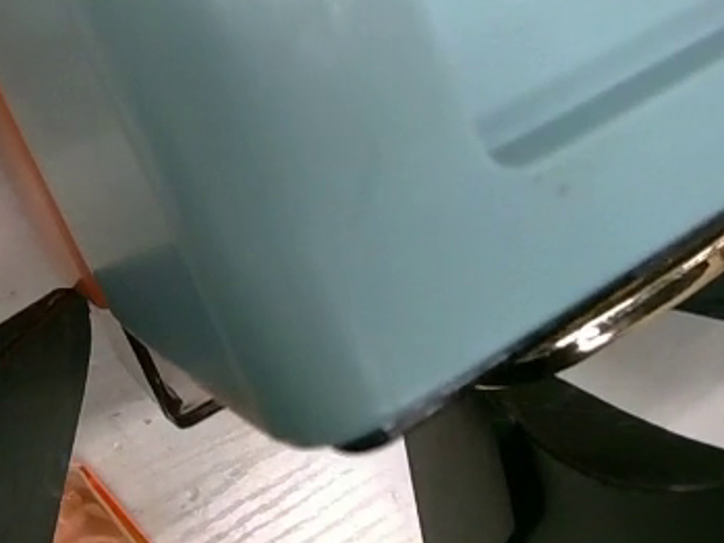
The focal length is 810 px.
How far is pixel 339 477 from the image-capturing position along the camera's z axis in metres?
0.20

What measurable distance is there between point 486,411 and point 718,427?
0.19 metres

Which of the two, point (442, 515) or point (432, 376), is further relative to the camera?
point (442, 515)

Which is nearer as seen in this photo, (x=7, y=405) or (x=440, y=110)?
(x=440, y=110)

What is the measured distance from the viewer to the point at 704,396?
0.25m

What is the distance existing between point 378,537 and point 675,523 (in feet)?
0.55

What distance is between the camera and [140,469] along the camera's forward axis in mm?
182

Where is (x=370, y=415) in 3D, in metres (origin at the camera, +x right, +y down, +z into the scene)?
(0.000, 0.007, 0.041)

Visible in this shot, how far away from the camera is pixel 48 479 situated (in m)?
0.12

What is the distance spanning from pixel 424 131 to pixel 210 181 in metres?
0.01

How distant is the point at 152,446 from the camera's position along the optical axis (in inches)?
7.21

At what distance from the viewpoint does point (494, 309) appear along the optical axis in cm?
4.3

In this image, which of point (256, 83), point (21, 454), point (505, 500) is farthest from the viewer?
point (21, 454)

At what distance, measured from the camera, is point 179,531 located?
18.7 centimetres

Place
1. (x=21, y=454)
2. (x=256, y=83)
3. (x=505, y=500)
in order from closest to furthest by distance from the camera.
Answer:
(x=256, y=83), (x=505, y=500), (x=21, y=454)

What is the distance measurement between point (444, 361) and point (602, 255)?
0.01 meters

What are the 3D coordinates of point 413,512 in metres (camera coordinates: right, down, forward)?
(0.012, 0.061, 0.212)

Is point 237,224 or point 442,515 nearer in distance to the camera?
point 237,224

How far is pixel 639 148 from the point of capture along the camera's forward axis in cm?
4.7

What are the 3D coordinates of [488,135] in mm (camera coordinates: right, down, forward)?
(7, -7, 43)

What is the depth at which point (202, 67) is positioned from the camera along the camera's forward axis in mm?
36

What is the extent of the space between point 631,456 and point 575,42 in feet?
0.14
